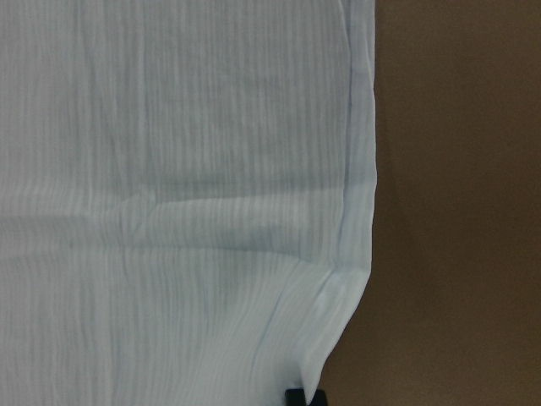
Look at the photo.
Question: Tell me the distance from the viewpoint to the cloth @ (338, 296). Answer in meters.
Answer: Approximately 0.213m

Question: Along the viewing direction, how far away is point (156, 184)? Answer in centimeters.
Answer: Approximately 22.7cm

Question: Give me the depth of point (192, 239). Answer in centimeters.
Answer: Approximately 22.5cm

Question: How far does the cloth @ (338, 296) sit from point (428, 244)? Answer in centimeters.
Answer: Approximately 5.7cm

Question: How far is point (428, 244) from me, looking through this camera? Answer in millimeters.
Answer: Approximately 213mm

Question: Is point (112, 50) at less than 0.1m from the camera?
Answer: No

